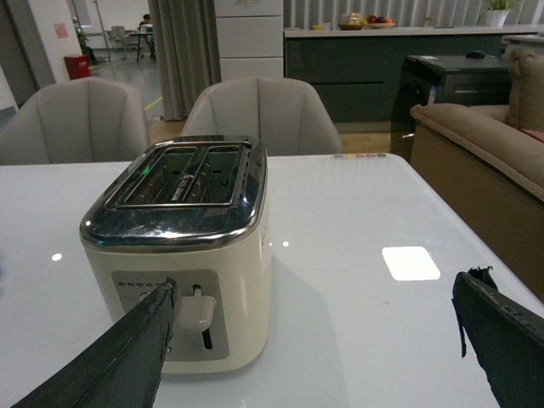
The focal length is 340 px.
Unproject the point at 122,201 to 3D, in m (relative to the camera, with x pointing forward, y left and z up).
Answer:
(0.299, 0.133, 0.006)

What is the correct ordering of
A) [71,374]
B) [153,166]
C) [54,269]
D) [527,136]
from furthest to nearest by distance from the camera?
1. [527,136]
2. [54,269]
3. [153,166]
4. [71,374]

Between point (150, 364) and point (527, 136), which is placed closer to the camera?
point (150, 364)

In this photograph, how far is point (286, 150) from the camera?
1054 millimetres

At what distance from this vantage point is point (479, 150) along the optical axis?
3.920 ft

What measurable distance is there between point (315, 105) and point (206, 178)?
2.273ft

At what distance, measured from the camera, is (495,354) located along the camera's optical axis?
0.083 metres

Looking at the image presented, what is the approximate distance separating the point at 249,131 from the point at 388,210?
0.556 metres

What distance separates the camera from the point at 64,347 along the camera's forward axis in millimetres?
394

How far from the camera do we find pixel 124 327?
77 mm

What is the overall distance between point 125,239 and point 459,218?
57.5 centimetres

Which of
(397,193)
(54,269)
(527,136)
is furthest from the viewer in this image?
(527,136)

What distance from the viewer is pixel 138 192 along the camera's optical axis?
321 mm

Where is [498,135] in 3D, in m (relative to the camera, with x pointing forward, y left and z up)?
(1.157, -0.778, 0.250)

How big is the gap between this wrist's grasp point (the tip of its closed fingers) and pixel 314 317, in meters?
0.346

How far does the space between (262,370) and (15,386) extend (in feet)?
0.854

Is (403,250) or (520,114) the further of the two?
(520,114)

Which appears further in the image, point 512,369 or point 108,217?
point 108,217

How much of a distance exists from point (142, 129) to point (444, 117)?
1217mm

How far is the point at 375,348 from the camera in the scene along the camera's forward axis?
0.383m

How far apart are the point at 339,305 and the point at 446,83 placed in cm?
163.5

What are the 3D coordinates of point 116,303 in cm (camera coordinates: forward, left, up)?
(28.3, 13.1, -8.1)

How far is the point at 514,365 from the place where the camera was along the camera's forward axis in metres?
0.077

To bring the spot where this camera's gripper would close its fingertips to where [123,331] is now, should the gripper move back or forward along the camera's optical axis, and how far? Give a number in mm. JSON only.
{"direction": "back", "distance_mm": 24}

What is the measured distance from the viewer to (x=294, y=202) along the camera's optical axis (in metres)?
0.673

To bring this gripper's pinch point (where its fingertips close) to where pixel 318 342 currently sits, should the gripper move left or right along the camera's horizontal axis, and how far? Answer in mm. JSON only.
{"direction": "right", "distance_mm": 44}

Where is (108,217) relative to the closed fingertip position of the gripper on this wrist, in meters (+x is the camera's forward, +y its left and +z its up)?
(0.174, 0.142, 0.015)
